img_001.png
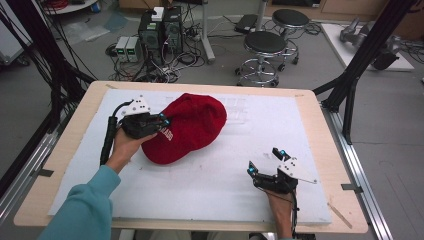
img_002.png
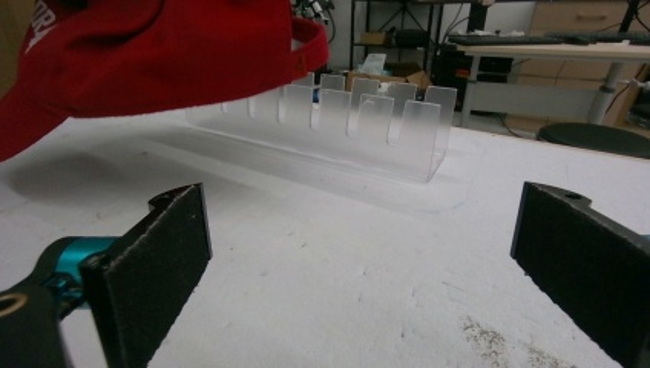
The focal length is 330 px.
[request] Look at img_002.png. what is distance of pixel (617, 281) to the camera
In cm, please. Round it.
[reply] 6
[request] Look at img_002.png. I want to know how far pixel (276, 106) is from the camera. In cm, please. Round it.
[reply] 33
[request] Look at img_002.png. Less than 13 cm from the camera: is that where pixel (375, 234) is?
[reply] No
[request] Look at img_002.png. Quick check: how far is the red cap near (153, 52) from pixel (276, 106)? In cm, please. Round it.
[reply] 15
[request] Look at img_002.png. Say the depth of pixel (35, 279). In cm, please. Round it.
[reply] 6
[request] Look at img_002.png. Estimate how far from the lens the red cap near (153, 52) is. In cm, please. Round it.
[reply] 20
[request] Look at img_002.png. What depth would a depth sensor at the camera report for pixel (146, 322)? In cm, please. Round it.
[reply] 6
